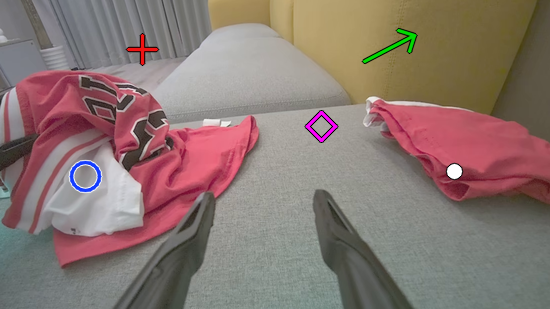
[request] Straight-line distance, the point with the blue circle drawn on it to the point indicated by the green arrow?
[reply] 582 mm
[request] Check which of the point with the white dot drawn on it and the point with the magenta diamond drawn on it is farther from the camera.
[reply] the point with the magenta diamond drawn on it
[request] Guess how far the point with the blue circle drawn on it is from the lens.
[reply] 196 mm
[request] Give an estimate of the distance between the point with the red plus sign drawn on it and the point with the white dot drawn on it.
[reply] 3898 mm
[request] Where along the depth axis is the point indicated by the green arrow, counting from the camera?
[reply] 503 mm
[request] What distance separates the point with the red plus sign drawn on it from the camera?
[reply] 3297 mm
